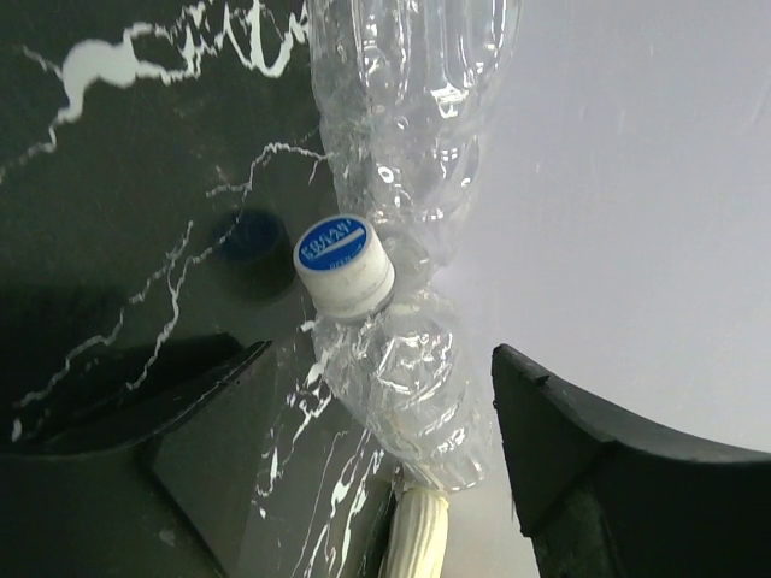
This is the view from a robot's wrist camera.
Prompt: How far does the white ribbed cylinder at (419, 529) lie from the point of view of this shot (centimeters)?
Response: 35.6

